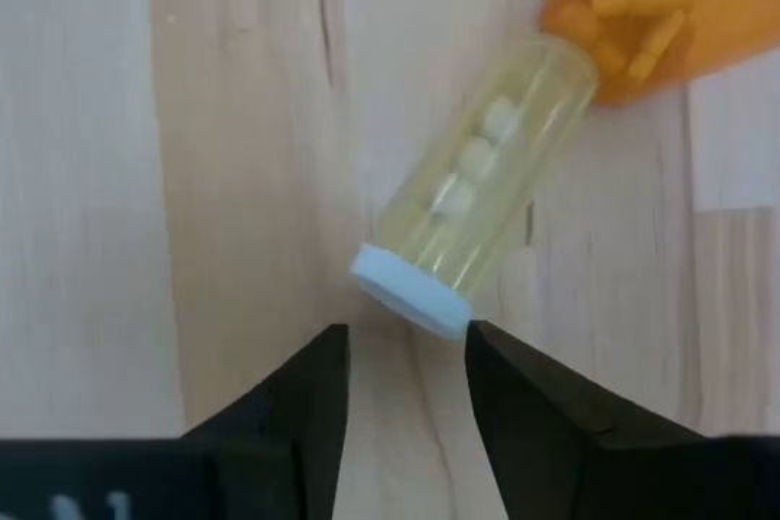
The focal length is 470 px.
the yellow-green bottle width, estimated (mm): 27
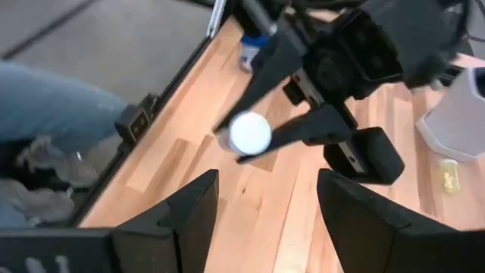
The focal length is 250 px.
the white cap width, estimated (mm): 27
